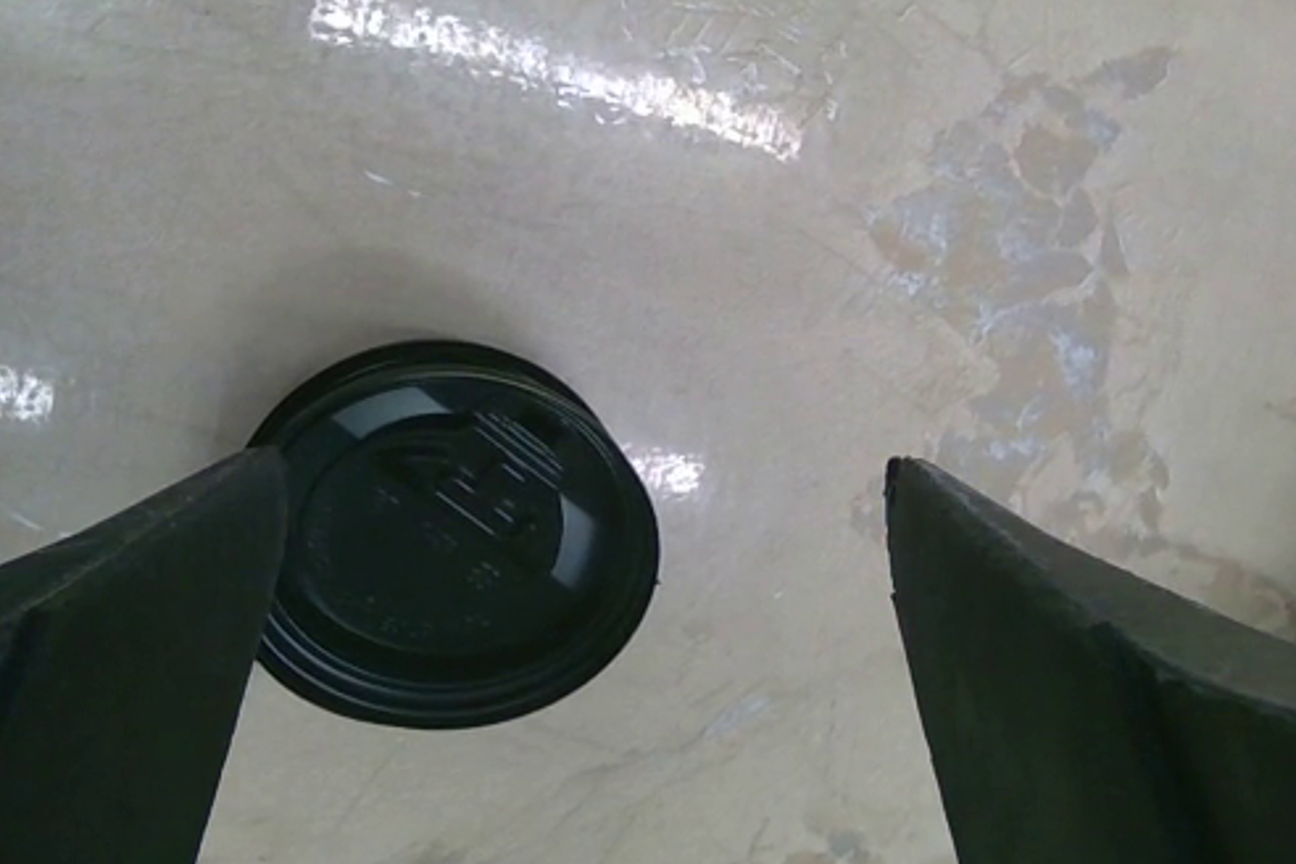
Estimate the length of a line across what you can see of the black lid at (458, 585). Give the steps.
Actual size ≈ 9.0 cm
Edges: (450, 344), (464, 726)
Apparent size = √((464 − 450)² + (726 − 344)²) = 382 px
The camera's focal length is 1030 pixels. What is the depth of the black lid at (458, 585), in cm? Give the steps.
Distance from the camera = focal length × actual size / apparent size = 1030 × 9.0 / 382 = 24.3 cm
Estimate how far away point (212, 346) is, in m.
0.228
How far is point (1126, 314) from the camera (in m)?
0.326
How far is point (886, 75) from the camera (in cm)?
27.7
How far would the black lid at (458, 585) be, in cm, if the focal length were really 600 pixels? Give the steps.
Distance from the camera = focal length × actual size / apparent size = 600 × 9.0 / 382 = 14.1 cm
